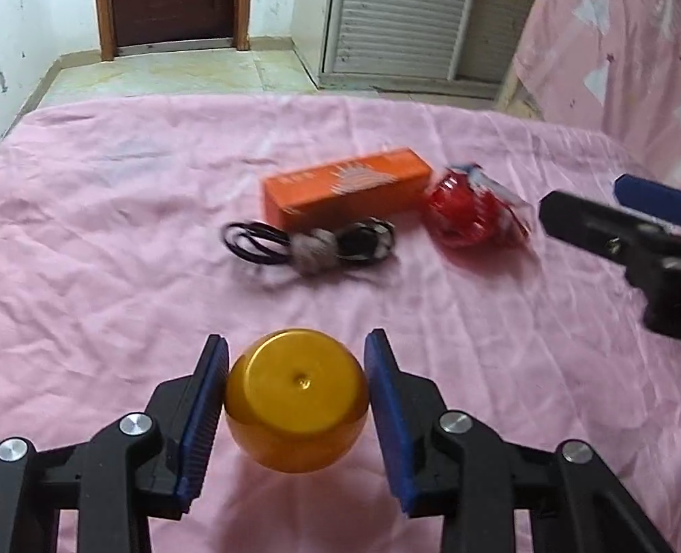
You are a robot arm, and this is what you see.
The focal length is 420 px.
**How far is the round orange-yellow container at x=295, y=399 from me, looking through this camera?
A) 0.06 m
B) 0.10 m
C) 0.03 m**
B)

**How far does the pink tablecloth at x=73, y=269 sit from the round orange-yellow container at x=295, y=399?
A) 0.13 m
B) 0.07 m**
A)

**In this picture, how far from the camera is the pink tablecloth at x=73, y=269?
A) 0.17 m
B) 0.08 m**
A)

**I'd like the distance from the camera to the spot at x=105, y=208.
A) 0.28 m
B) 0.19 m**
B)

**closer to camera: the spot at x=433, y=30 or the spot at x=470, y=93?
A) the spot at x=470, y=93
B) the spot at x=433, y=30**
B)

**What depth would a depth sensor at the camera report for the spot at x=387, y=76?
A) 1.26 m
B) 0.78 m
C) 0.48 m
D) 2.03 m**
D)

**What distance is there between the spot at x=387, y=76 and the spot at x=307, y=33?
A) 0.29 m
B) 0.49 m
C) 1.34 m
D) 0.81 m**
B)

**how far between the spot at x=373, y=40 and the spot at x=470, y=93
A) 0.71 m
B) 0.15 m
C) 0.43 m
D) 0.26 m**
A)

